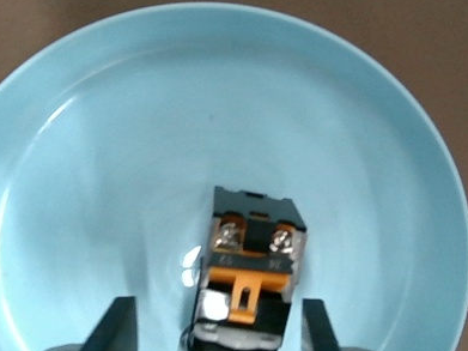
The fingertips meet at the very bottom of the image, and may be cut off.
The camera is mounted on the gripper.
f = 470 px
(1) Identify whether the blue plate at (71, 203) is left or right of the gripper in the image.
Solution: Left.
